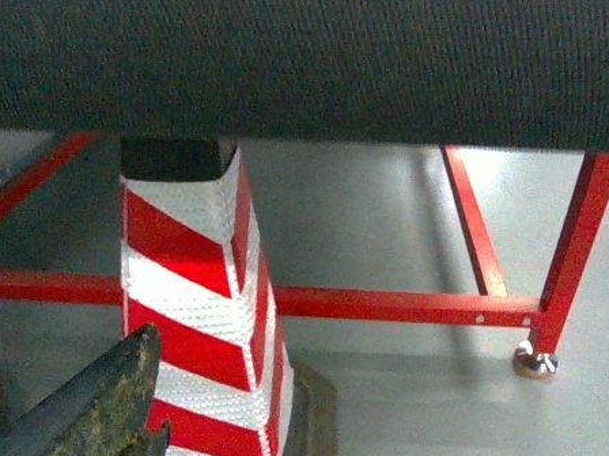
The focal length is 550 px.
**Question:** The surface at 337,27 is less than 7 cm from camera, true? Return a boolean.
**Answer:** false

**Question:** Range to the surface at 469,392?
**Answer:** It's 97.8 cm away.

**Question:** For the surface at 450,372 and the surface at 189,429, how much farther from the camera is the first?
**Answer:** That's about 34.8 cm.

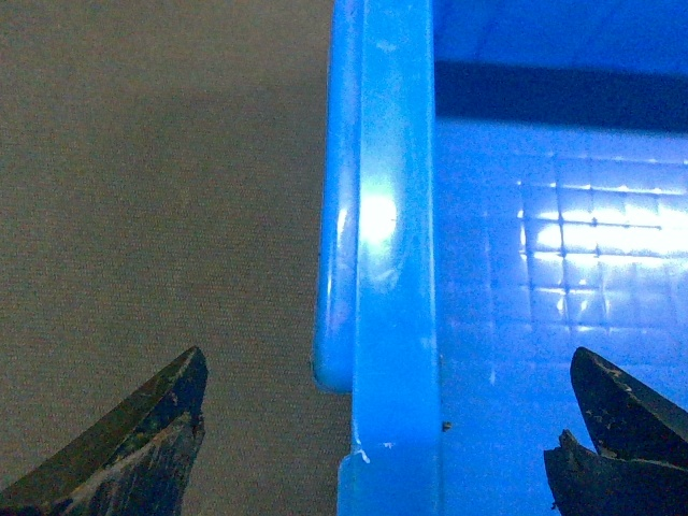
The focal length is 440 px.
**Question:** The surface at 127,274 is less than 60 cm from camera, true? Return a boolean.
**Answer:** true

**Question:** Range to the surface at 276,310?
**Answer:** It's 23.1 cm away.

**Question:** For the surface at 309,67 and the surface at 270,291, how much farther from the camera is the first?
**Answer:** That's about 4.5 cm.

